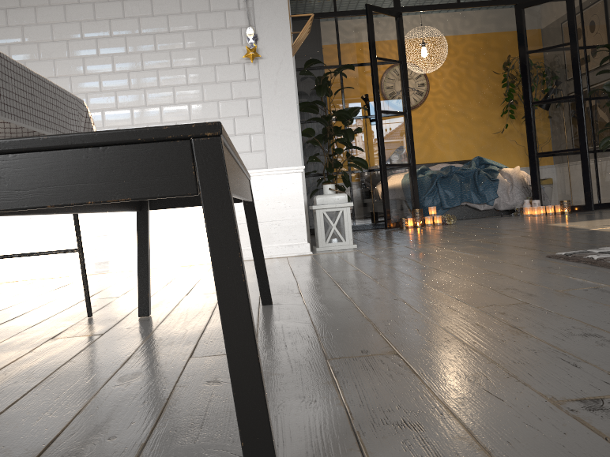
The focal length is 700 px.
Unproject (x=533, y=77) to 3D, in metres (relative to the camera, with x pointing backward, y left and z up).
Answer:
(-7.50, -2.47, 1.63)

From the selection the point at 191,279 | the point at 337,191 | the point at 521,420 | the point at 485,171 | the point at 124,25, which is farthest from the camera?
the point at 485,171

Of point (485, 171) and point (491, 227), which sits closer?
point (491, 227)

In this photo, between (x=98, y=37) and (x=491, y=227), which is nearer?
(x=98, y=37)

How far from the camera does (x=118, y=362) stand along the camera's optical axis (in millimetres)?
1702

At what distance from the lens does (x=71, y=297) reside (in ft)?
10.7

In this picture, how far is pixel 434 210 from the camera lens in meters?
7.17

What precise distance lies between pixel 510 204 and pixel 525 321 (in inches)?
253

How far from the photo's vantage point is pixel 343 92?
7.46m

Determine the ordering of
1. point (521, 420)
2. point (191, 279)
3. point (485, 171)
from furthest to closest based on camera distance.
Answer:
point (485, 171) → point (191, 279) → point (521, 420)

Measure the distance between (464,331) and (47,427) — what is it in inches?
38.4

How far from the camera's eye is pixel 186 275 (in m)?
3.88

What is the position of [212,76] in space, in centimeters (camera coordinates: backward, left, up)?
(-461, 62, 101)

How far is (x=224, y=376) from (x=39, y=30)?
381 cm

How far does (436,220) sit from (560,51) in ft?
7.32

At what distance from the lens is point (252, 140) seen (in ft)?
15.2

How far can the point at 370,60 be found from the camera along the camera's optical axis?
23.1 ft

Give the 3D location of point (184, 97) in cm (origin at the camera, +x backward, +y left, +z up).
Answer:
(-460, 80, 87)

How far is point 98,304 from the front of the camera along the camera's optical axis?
115 inches

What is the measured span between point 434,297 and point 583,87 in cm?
616

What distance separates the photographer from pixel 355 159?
276 inches

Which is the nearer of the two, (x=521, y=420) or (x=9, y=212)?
(x=521, y=420)

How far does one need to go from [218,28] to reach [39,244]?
185cm
